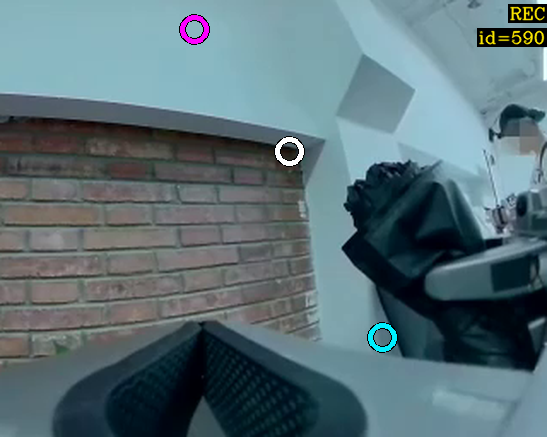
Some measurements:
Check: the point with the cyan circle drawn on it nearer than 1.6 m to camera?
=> yes
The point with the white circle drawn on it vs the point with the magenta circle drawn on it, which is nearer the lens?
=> point with the magenta circle drawn on it
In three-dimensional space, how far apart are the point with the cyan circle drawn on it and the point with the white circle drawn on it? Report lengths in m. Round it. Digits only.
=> 0.67
